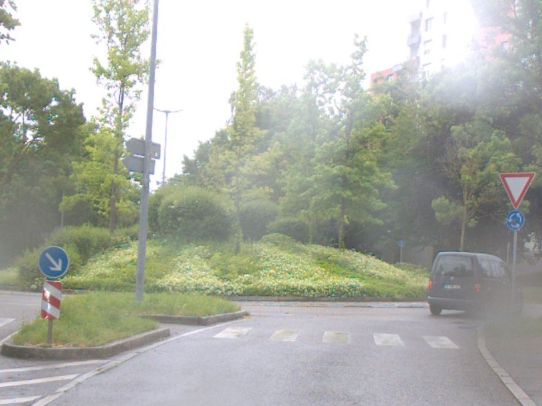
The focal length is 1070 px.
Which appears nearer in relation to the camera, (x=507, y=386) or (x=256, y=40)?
(x=507, y=386)

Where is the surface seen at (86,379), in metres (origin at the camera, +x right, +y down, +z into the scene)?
(-2.25, 2.05, 13.00)

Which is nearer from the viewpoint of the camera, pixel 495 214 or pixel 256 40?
pixel 495 214

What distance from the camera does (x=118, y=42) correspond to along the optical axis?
1652 inches

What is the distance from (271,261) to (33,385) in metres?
26.1

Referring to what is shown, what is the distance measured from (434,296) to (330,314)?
3210mm

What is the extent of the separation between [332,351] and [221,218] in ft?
76.9

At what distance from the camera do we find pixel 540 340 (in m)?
22.1

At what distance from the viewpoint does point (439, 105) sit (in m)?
26.4

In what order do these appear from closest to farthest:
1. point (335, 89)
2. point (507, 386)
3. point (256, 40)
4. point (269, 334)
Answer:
point (507, 386)
point (269, 334)
point (256, 40)
point (335, 89)

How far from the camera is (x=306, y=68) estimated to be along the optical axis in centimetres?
4914

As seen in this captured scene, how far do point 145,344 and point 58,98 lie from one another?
46833 millimetres

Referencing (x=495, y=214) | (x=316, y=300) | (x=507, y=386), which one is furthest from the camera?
(x=316, y=300)

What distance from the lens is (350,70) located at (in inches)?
1727

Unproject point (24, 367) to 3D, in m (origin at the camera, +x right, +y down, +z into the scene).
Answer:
(-3.40, 2.17, 14.73)

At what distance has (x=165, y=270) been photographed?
124ft

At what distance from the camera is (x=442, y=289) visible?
100ft

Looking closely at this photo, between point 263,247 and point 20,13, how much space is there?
24.8 meters

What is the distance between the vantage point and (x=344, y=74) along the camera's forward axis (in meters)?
44.2

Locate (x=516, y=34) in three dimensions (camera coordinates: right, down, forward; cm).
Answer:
(638, -416, 2813)

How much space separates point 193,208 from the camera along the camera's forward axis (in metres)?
40.9

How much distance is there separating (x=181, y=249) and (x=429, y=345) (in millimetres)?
21652
